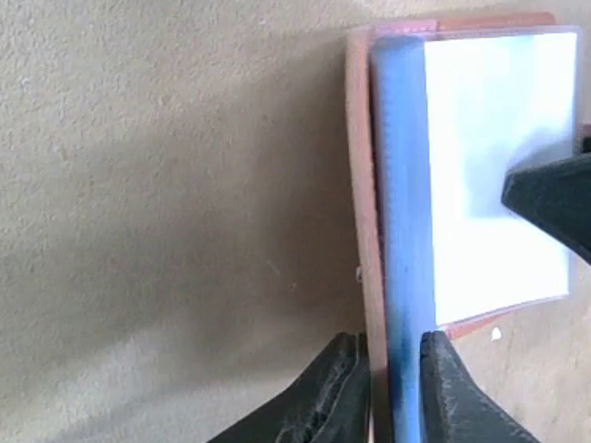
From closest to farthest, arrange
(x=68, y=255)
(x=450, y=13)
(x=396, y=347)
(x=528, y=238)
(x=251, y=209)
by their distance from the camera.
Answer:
(x=396, y=347)
(x=68, y=255)
(x=251, y=209)
(x=450, y=13)
(x=528, y=238)

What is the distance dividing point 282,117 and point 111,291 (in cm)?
5.8

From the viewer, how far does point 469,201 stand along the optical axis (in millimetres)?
210

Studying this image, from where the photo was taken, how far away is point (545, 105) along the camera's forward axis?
0.214 metres

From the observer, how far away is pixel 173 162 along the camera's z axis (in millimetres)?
162

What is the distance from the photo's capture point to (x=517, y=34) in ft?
0.674

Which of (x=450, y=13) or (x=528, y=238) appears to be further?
(x=528, y=238)

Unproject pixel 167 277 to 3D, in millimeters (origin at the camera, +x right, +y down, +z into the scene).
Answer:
(-29, 13, 166)

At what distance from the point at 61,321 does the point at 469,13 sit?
0.143 m

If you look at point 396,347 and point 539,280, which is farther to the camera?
point 539,280

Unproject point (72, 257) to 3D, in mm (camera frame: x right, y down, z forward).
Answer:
(-45, 8, 154)

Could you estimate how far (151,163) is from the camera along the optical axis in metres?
0.159

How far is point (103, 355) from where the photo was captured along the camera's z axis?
0.529 ft

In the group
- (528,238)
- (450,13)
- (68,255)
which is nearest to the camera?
(68,255)

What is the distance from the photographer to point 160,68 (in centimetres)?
15.6

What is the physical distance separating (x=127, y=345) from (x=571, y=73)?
0.160 metres

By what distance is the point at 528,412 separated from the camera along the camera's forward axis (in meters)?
0.265

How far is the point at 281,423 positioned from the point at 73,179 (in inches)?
3.17

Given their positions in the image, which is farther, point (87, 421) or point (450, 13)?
point (450, 13)

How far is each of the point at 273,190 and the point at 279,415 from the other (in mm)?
89

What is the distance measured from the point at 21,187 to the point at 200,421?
7.2 centimetres

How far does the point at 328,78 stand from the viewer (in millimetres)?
181

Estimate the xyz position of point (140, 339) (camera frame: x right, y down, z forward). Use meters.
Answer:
(-0.035, 0.027, 0.165)
